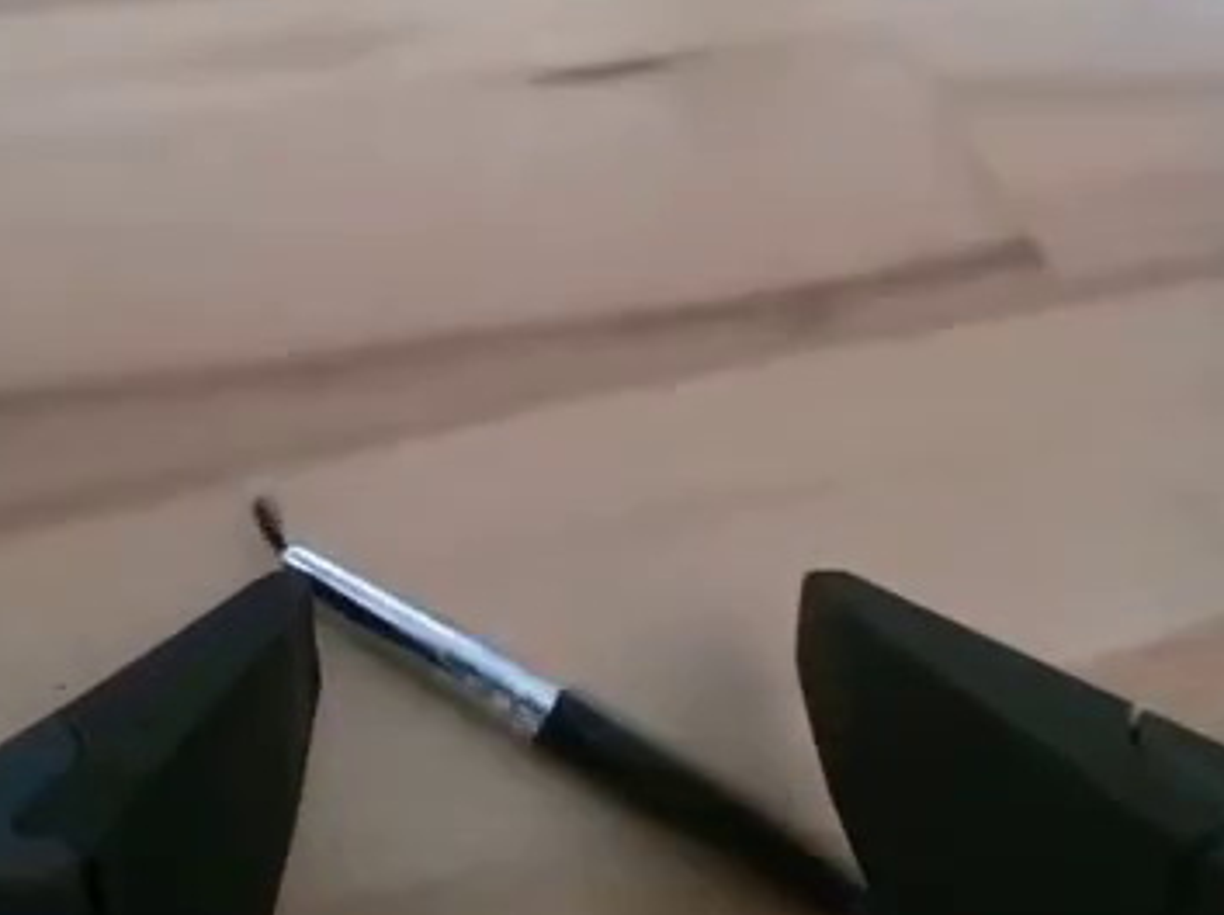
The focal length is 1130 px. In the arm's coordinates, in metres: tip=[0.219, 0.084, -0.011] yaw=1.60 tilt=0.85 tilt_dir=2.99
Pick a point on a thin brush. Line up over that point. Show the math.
Thin brush: pixel (507, 691)
Where the gripper would land: (563, 637)
Offset right in the picture ≈ -0.006 m
Offset up in the picture ≈ -0.006 m
Picture right, in the arm's axes = (cos(yaw), sin(yaw)) = (cos(1.60), sin(1.60)) = (-0.029, 1.000)
Picture up, in the arm's axes = (-sin(yaw), cos(yaw)) = (-1.000, -0.029)
Move = offset right × picture right + offset up × picture up = -0.006 × (-0.029, 1.000) + (-0.006) × (-1.000, -0.029) = (0.006, -0.006) m
Target = tip + move = (0.219, 0.084) + (0.006, -0.006) = (0.225, 0.078) m
Length of the move = √(0.006² + (-0.006)²) = 0.008 m
Lined up before the move (within 0.02 m)? 0.008 < 0.02, so yes
